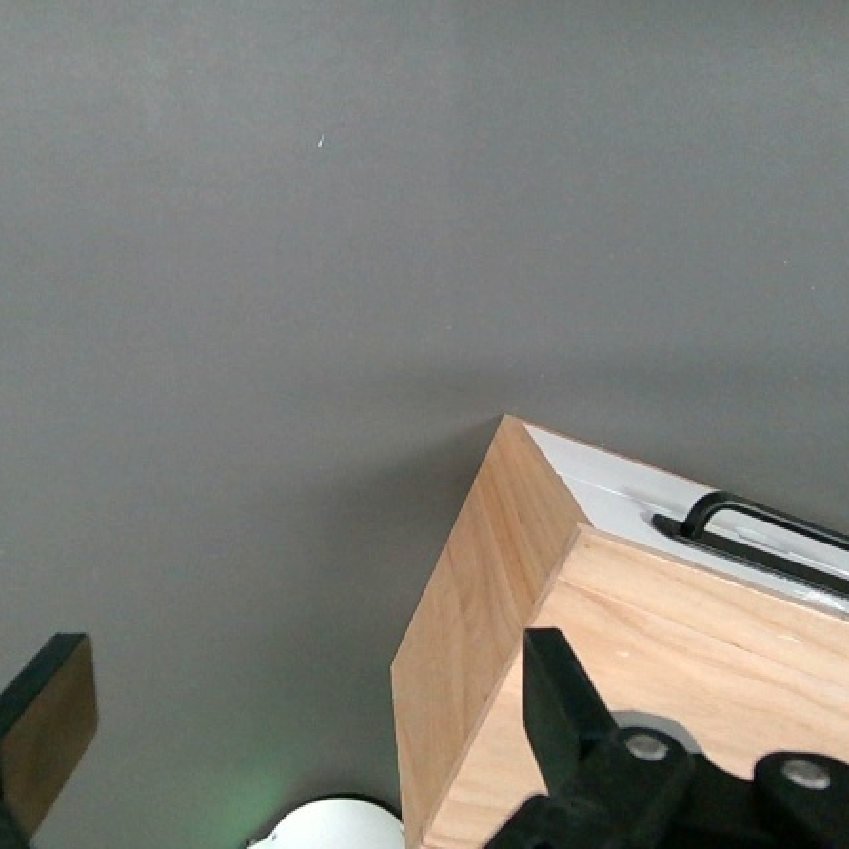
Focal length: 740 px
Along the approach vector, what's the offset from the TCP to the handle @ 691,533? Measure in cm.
27.9 centimetres
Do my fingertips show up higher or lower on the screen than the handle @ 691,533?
lower
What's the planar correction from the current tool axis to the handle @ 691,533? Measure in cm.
21.2 centimetres to the right / 4.3 centimetres down
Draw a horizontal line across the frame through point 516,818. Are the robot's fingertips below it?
no
